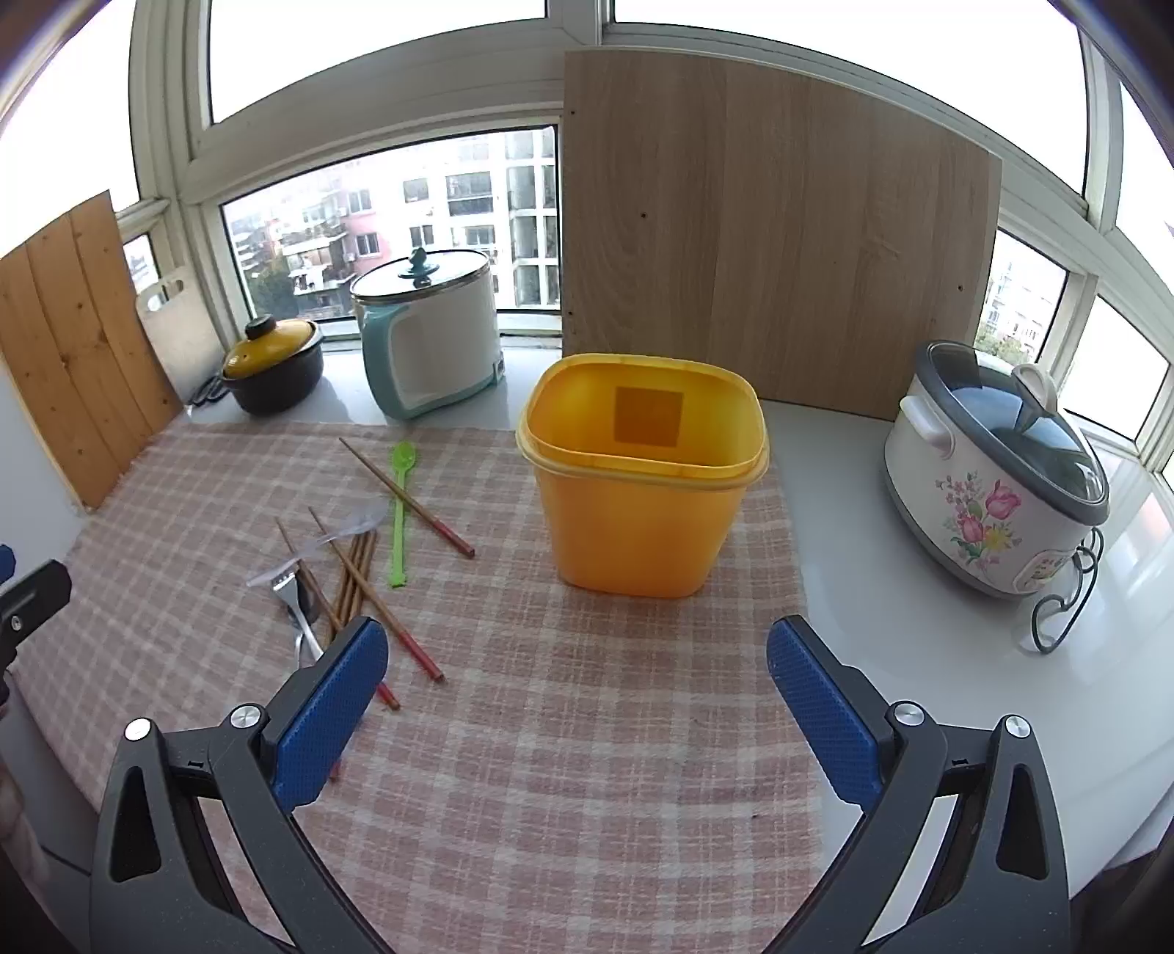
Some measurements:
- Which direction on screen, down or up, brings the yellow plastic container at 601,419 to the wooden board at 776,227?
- Up
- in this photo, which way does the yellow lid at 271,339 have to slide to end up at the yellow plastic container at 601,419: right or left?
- Right
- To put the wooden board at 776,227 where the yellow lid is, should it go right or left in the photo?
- Left
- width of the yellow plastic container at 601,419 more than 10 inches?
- No
